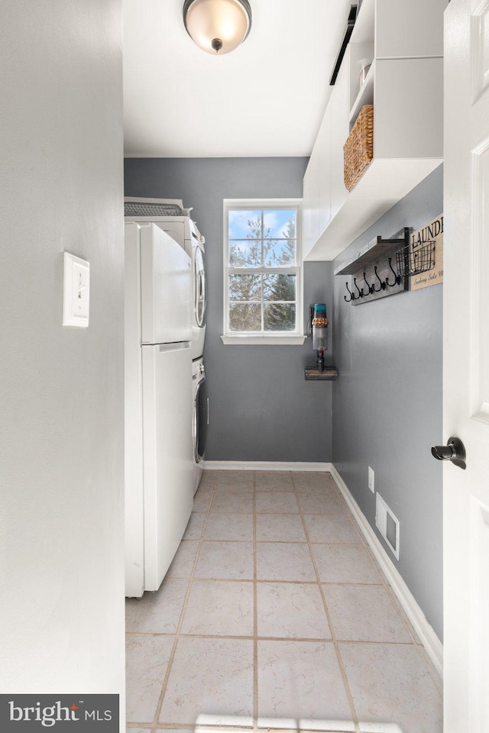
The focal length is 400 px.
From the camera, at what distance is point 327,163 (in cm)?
237

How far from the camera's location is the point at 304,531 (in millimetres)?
2418

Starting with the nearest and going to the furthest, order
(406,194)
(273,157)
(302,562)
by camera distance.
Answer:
(406,194), (302,562), (273,157)

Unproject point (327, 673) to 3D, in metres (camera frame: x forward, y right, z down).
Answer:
(1.39, 0.29, 1.06)

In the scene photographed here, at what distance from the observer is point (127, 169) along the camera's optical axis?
343cm

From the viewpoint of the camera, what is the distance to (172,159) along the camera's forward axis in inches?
135

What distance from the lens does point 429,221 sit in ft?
4.96

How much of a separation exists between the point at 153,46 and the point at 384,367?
6.82 ft

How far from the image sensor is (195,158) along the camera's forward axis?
3.42 meters

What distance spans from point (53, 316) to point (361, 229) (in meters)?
2.17

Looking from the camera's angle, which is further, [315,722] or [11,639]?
[315,722]

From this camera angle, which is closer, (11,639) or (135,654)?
(11,639)

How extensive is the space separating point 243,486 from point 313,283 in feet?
5.88

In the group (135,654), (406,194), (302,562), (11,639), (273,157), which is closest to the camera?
(11,639)

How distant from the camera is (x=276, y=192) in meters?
3.43

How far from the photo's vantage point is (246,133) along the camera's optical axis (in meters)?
3.02

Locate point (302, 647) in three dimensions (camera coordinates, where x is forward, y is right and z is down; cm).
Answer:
(150, 22, 105)

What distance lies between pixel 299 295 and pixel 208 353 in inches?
36.8

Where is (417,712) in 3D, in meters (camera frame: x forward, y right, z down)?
(1.24, 0.53, 1.07)

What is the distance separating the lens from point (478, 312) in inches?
32.1

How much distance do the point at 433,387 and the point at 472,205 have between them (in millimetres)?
821

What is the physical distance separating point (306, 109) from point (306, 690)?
312cm

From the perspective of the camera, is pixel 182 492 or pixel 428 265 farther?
pixel 182 492
